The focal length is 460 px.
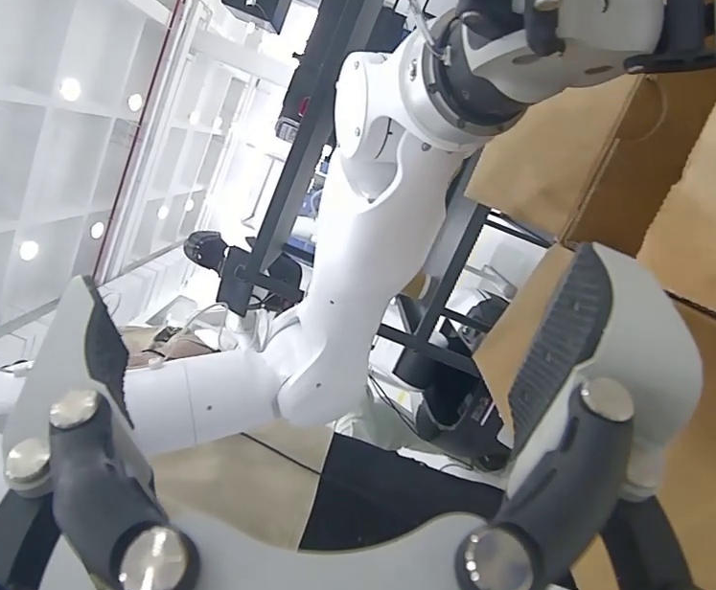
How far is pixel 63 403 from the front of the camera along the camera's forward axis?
3.19 inches

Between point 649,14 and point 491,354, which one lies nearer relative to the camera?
point 649,14

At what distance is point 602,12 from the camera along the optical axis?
16.3 cm

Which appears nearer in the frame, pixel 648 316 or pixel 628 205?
pixel 648 316

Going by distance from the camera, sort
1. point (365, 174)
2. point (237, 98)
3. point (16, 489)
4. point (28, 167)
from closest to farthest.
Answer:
point (16, 489), point (365, 174), point (28, 167), point (237, 98)

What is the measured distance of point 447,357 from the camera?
86.7 cm

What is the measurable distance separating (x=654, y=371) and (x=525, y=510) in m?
0.033

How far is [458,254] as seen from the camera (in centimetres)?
82.0

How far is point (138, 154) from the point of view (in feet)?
17.055

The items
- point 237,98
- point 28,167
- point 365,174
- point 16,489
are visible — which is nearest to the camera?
point 16,489

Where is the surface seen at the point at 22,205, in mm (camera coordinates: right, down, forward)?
(-3265, -809, 4254)

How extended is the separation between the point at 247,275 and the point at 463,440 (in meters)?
1.131

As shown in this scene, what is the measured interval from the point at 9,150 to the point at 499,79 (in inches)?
198.89

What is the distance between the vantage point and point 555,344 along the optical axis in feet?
0.299

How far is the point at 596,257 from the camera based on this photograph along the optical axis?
0.092 m

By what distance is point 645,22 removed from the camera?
16.8cm

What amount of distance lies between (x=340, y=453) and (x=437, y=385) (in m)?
0.767

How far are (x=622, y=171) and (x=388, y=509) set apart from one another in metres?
0.726

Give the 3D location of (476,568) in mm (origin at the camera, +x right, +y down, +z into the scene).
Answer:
(15, 34, 61)

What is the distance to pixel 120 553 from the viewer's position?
0.211 feet

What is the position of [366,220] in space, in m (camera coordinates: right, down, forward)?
(0.004, -0.048, 0.331)

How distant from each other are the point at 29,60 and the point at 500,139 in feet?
15.450
